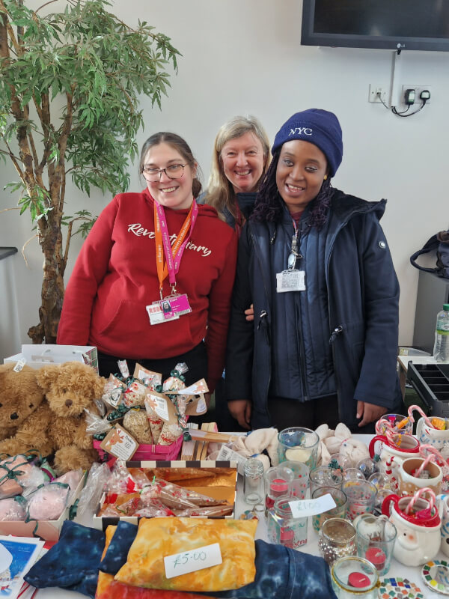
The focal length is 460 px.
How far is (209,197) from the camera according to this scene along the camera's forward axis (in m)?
2.26

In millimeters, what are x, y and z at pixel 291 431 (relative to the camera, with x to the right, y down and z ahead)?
(189, 372, 1286)

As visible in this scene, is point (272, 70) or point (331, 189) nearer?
point (331, 189)

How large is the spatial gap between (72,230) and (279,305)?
89.8 inches

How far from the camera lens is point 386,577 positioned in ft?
3.07

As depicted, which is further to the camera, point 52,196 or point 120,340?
point 52,196

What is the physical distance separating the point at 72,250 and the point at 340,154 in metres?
2.49

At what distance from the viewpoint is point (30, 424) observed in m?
1.26

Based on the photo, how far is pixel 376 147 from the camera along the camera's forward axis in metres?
3.43

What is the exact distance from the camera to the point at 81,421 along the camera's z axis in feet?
4.18

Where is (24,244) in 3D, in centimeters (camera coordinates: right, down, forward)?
(-155, -43, 353)

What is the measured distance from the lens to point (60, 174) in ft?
9.23

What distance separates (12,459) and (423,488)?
997mm

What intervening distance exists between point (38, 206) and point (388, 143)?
99.1 inches

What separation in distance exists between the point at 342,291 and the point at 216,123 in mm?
2265

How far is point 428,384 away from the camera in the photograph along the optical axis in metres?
1.79

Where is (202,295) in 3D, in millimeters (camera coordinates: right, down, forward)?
(-85, -16, 1767)

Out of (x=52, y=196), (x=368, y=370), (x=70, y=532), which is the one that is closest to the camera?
(x=70, y=532)

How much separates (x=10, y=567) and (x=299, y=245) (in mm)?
1251

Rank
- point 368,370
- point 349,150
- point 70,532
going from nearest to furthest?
point 70,532 < point 368,370 < point 349,150

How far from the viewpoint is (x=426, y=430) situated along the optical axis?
123 centimetres

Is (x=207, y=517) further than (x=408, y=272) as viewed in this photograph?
No

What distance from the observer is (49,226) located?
286 cm
